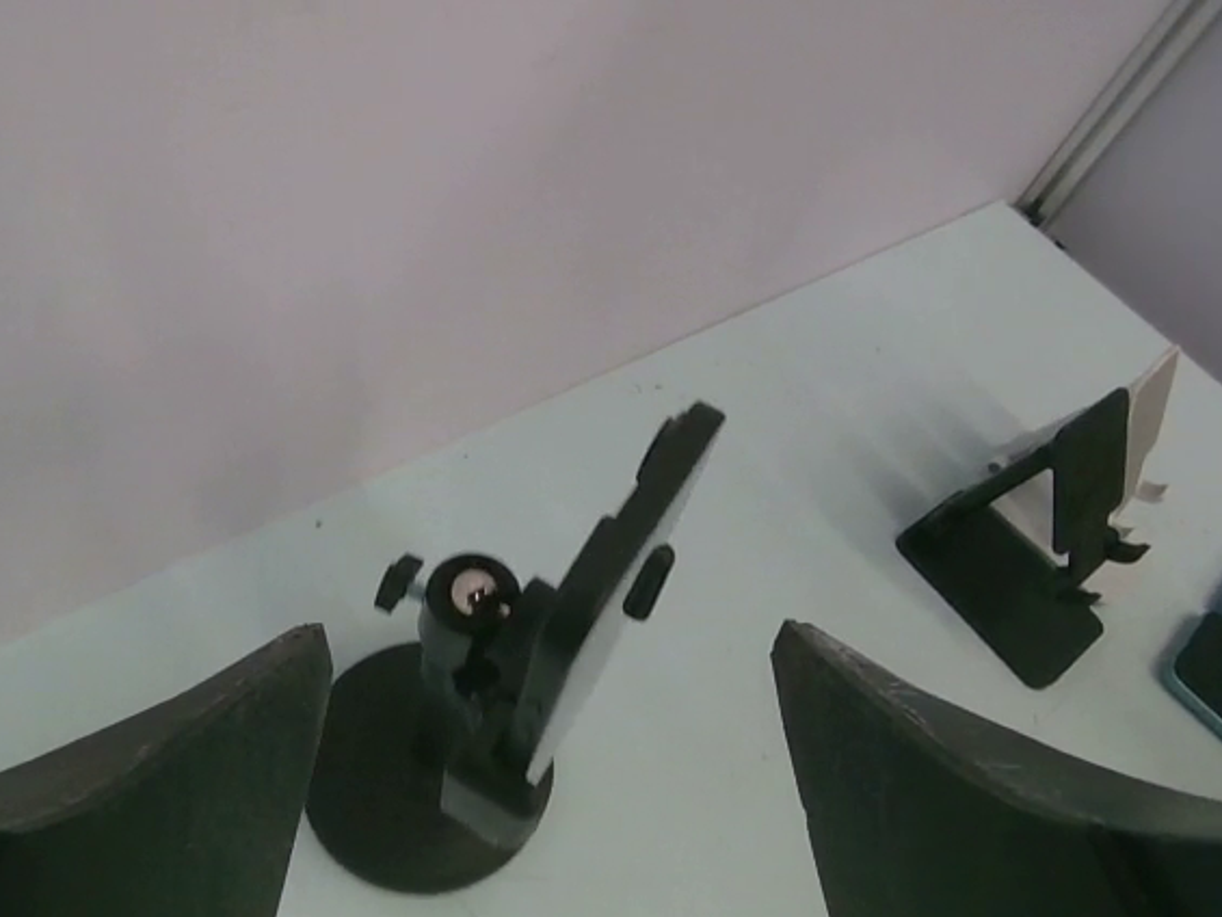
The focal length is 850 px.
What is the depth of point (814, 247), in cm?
56.6
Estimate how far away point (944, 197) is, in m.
0.636
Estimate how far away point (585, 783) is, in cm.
39.3
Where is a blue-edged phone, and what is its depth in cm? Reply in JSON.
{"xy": [1216, 673], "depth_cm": 48.5}
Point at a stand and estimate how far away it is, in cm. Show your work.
Pixel: (414, 762)
Edges: (338, 680), (439, 893)
Span in the image = sqrt((439 - 338)^2 + (893 - 680)^2) = 236 px
Actual span ≈ 10.1 cm
Distance from the camera = focal length * actual span / span in the image = 850 * 10.1 / 236 = 36.4 cm
